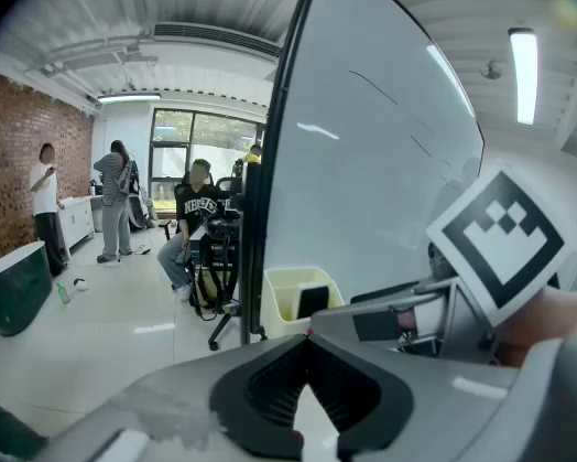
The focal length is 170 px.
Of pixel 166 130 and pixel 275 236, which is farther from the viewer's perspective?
pixel 166 130

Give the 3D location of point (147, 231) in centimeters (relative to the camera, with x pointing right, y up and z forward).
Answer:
(-248.7, 4.7, 245.9)

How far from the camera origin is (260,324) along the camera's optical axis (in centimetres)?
28.8

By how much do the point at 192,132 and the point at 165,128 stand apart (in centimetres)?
60.2

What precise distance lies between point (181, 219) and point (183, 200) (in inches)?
7.50

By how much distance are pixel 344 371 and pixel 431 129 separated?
1.830ft

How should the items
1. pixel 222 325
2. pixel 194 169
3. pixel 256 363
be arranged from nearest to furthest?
pixel 256 363, pixel 222 325, pixel 194 169

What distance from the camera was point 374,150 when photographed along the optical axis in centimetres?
28.3

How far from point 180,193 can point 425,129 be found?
181.8 cm

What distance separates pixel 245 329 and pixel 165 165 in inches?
164.28

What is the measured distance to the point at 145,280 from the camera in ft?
4.684

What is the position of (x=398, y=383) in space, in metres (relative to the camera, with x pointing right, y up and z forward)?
(0.039, -0.054, 0.038)

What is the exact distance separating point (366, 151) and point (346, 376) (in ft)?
1.080

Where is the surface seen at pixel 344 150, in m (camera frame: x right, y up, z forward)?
(0.092, 0.138, 0.262)

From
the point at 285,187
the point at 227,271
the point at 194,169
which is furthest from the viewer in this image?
the point at 194,169

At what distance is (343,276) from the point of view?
365 millimetres

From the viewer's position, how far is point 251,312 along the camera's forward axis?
0.919ft

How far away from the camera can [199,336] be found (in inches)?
40.41

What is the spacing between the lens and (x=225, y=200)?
98.2 centimetres

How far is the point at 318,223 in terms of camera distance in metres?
0.292

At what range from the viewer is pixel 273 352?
0.073 metres

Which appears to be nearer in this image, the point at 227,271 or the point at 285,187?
the point at 285,187

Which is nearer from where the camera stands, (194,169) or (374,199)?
(374,199)
